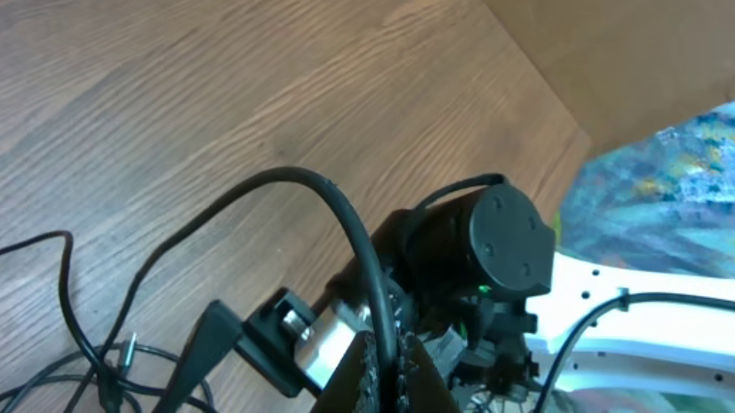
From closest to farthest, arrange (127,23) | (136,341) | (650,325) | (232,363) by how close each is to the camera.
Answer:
1. (650,325)
2. (136,341)
3. (232,363)
4. (127,23)

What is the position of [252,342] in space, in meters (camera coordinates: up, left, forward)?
(-0.074, 0.062, 0.260)

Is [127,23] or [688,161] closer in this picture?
[127,23]

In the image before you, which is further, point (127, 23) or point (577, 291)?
point (127, 23)

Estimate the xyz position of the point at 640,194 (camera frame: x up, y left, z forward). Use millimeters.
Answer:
(25, -572, 935)

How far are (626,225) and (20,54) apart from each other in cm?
107.8

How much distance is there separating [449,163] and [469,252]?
483mm

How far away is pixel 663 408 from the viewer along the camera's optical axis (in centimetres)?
136.9

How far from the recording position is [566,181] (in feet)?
2.701

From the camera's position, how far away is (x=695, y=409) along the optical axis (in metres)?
1.285

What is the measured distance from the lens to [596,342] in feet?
0.968

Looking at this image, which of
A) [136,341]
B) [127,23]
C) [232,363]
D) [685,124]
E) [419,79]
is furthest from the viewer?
[685,124]

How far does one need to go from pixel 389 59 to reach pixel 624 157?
21.62 inches

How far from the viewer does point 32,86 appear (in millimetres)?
459

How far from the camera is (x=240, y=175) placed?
1.756 ft

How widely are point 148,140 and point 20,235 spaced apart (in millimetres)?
142

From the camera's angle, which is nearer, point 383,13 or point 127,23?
point 127,23

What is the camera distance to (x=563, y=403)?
5.521 feet

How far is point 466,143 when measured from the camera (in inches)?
28.63

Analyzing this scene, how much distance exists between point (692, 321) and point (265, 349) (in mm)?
254

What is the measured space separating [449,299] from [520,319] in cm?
6.7

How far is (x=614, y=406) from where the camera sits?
150.6 centimetres

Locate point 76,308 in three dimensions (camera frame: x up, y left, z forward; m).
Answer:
(-0.091, 0.260, 0.429)
